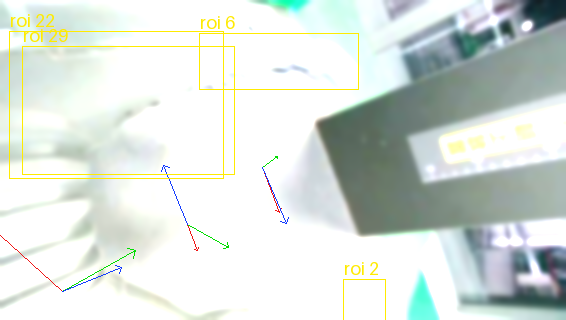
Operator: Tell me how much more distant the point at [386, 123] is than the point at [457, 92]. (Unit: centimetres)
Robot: 4.2 cm.
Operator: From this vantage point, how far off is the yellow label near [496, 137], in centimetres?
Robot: 23.8 cm.
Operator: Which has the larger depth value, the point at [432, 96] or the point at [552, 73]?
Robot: The point at [432, 96].
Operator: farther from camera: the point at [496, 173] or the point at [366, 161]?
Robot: The point at [366, 161].
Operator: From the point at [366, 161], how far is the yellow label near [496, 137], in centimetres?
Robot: 11.7 cm.
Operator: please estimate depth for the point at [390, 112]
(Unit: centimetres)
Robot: 28.3 cm.
